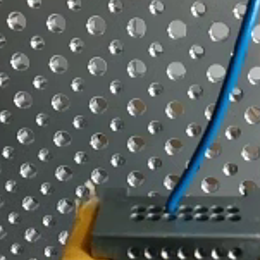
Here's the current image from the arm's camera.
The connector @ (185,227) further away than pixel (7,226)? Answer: no
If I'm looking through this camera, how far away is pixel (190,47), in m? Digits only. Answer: 0.251
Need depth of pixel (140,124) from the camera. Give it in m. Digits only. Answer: 0.269
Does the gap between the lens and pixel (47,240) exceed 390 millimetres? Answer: no
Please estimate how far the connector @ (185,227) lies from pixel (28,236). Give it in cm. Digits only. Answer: 20.8
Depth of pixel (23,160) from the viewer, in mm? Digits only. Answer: 288
